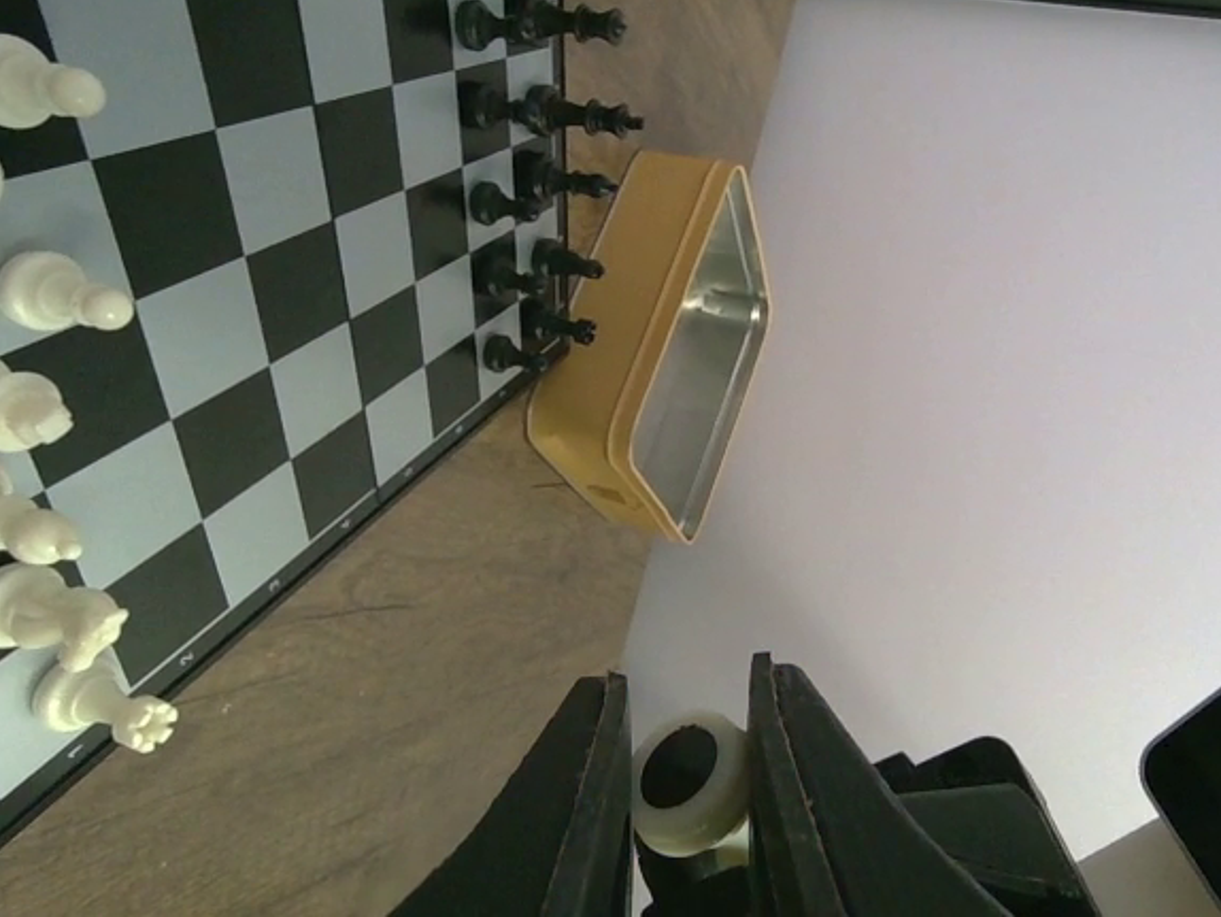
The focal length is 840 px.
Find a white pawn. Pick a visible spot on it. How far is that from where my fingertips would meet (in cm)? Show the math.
Where the fingertips would meet: pixel (690, 717), depth ≈ 9.5 cm
White pawn: pixel (45, 294), depth ≈ 16.1 cm
Forward = object depth - fingertip depth = 16.1 - 9.5 = 6.6 cm
Right of the fingertips ≈ -12.6 cm
Down from the fingertips ≈ -5.8 cm
Straight-line distance = √(forward² + right² + down²) = √(6.6² + (-12.6)² + (-5.8)²) = 15.4 cm
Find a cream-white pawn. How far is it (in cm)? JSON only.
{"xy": [35, 88], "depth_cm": 15.0}
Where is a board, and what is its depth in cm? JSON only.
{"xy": [277, 162], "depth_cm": 21.4}
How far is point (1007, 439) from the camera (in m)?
0.66
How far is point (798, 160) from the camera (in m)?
0.73
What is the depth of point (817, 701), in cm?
8.0
